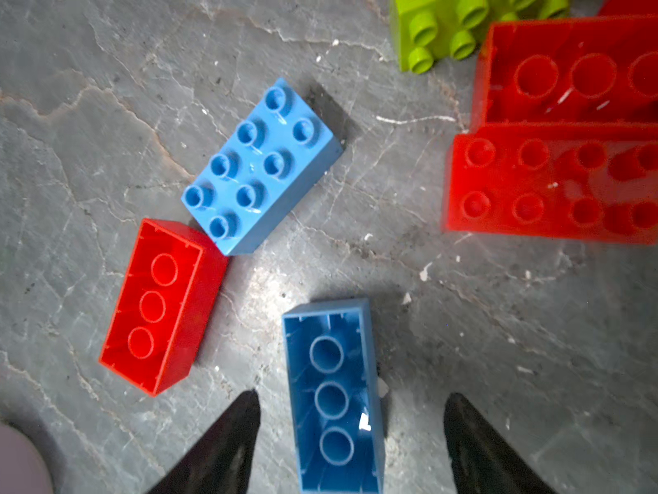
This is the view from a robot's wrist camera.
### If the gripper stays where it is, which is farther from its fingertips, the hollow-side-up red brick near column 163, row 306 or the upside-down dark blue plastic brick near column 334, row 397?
The hollow-side-up red brick.

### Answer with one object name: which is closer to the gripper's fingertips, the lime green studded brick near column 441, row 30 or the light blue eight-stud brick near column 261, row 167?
The light blue eight-stud brick.

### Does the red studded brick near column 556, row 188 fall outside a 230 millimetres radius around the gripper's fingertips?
No.

